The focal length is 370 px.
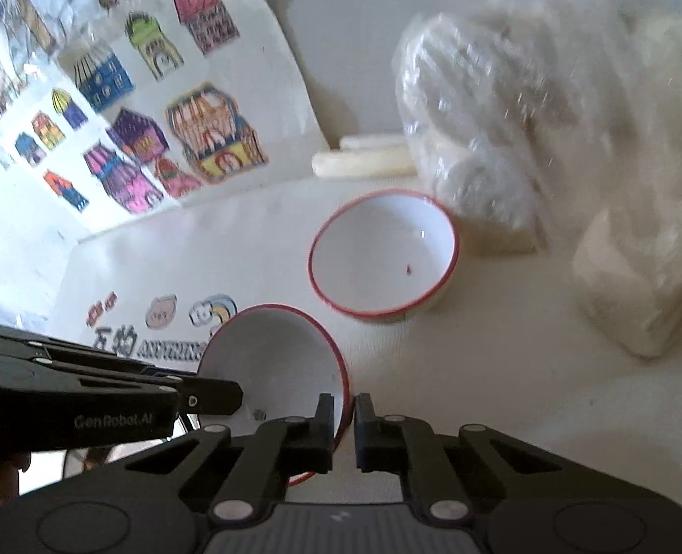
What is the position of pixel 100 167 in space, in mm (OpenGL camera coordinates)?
(-272, 132, -337)

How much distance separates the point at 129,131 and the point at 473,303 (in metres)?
0.342

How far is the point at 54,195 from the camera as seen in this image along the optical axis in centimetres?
37.4

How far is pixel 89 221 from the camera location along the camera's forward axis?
1.379ft

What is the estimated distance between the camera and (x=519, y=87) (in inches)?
5.46

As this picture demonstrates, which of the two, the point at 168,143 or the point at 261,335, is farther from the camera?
the point at 168,143

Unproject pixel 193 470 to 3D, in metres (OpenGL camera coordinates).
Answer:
(-0.030, -0.038, -0.062)

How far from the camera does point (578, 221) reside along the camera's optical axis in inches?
6.52

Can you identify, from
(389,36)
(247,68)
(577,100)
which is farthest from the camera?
(247,68)

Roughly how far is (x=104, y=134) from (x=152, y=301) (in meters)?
0.184

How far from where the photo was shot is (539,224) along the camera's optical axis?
0.196 m

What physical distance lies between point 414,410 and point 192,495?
0.150 m

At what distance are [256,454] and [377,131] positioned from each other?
0.914ft

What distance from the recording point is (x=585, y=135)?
5.09 inches

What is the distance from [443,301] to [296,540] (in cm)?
18.9

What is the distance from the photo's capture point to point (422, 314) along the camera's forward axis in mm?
218

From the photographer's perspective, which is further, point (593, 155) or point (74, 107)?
point (74, 107)

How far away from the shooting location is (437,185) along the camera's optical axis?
20.7 centimetres

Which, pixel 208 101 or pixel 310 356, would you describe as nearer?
pixel 310 356

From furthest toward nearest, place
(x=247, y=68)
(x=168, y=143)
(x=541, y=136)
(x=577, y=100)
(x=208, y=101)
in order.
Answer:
(x=168, y=143), (x=208, y=101), (x=247, y=68), (x=541, y=136), (x=577, y=100)

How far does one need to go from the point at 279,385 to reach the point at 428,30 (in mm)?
182

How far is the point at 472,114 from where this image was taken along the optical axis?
15.9 cm

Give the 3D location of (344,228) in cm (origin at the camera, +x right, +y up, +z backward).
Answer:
(0.2, 3.2, -24.0)
